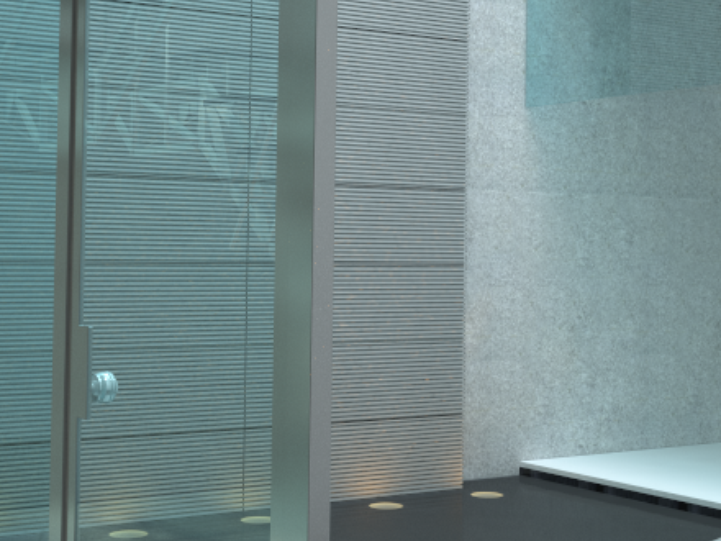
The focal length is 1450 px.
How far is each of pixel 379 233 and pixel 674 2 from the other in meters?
1.48

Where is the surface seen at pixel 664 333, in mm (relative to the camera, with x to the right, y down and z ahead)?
(1453, 303, 6864)

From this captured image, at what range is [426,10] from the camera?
593 centimetres

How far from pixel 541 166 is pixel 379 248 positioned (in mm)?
1043

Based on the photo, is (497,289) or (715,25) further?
(497,289)

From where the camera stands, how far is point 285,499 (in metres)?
1.72

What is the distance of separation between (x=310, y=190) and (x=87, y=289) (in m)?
0.74

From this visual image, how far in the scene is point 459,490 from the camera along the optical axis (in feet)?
19.7

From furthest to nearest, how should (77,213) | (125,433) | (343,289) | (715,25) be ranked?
(343,289), (715,25), (77,213), (125,433)

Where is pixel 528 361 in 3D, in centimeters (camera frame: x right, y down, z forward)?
(75, 40, 645)

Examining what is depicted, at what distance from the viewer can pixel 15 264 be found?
2.62 metres

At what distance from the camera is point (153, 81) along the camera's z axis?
2088 millimetres

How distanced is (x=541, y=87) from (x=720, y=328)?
1.64 meters

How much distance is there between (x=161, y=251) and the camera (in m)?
2.06

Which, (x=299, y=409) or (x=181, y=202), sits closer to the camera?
(x=299, y=409)

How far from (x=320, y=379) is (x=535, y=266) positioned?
486cm

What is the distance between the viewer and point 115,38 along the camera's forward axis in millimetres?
2214

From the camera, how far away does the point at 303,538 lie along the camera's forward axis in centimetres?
168

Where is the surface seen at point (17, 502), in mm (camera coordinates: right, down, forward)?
(-588, 398, 2594)

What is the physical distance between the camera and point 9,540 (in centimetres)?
263

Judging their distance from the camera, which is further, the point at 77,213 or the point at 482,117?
the point at 482,117

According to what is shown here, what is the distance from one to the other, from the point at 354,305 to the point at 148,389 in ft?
12.1

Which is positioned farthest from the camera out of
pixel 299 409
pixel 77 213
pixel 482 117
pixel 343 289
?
pixel 482 117
